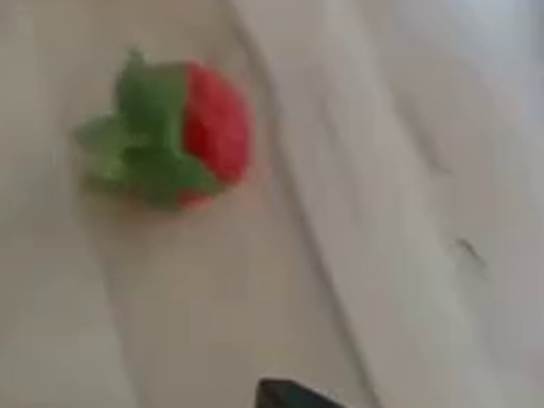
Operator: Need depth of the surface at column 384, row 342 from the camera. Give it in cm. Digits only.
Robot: 23.4
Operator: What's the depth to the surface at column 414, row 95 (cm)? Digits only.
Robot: 26.5
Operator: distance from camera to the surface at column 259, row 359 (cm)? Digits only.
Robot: 22.1
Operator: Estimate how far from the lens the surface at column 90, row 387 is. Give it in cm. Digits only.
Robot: 20.3
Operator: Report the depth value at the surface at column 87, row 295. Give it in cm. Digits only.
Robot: 21.1
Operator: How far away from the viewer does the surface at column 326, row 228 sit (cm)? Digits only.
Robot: 24.0
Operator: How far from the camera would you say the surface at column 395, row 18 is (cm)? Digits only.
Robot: 27.2
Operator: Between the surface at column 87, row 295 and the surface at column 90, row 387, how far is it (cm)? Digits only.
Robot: 2.2
